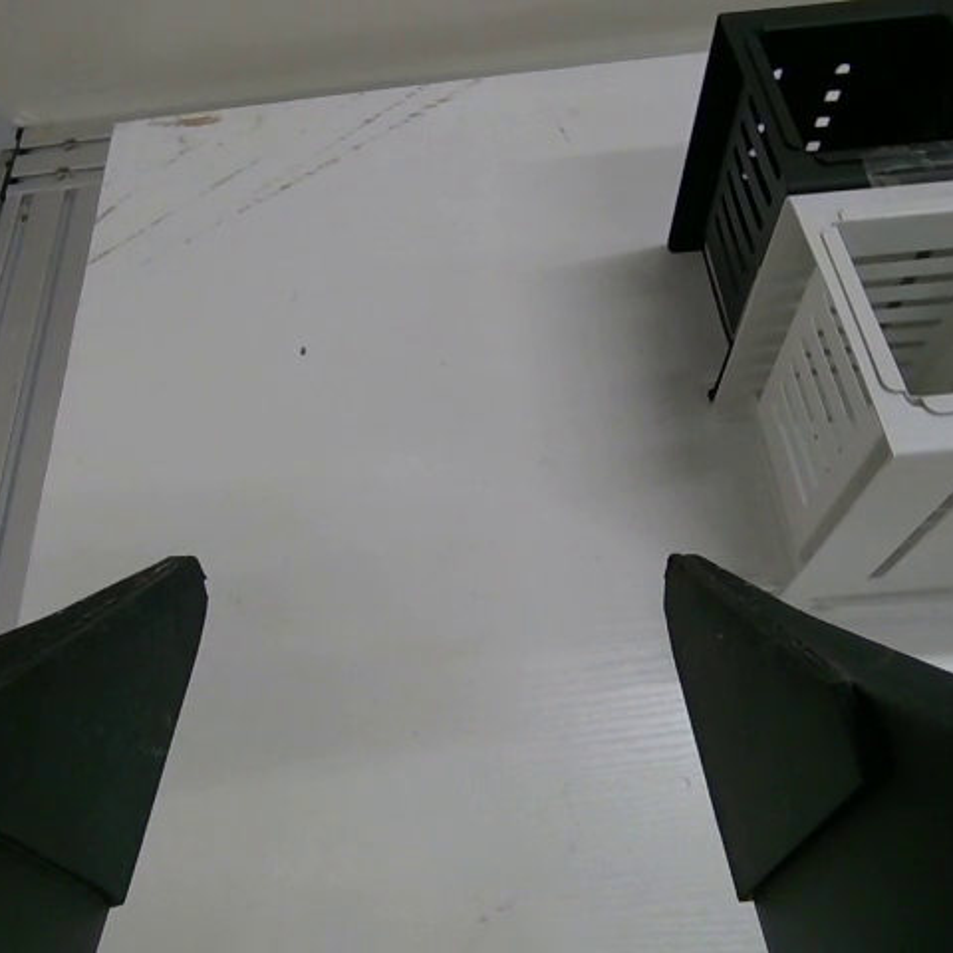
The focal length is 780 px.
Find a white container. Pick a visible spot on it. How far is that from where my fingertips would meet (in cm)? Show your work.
Where the fingertips would meet: pixel (427, 572), depth ≈ 14.9 cm
White container: pixel (882, 457), depth ≈ 22.2 cm
Forward = object depth - fingertip depth = 22.2 - 14.9 = 7.3 cm
Right of the fingertips ≈ 12.8 cm
Down from the fingertips ≈ -2.5 cm
Total distance = √(forward² + right² + down²) = √(7.3² + 12.8² + (-2.5)²) = 14.9 cm
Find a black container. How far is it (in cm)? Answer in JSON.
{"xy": [824, 88], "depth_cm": 32.9}
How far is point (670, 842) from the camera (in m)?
0.29
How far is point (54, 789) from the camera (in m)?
0.10
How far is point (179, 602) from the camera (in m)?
0.14
